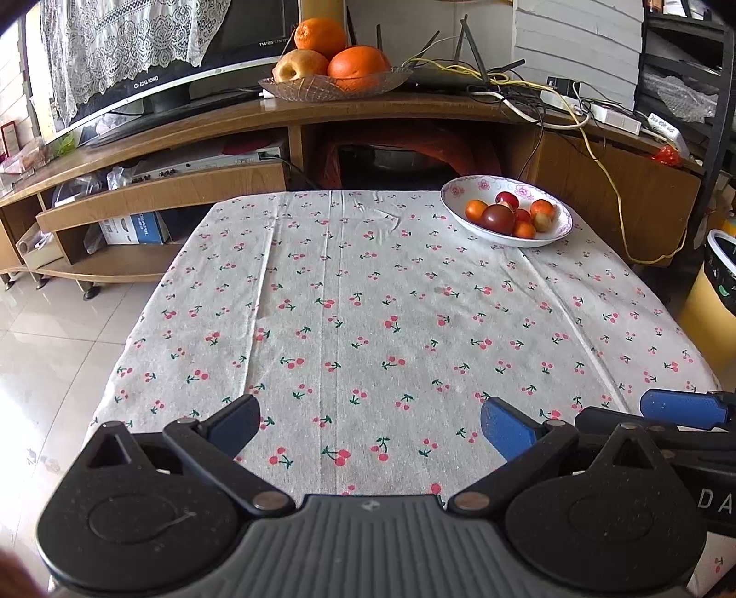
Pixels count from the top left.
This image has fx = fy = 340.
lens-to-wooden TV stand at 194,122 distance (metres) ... 0.455
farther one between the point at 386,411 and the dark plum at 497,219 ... dark plum at 497,219
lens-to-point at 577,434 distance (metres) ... 0.081
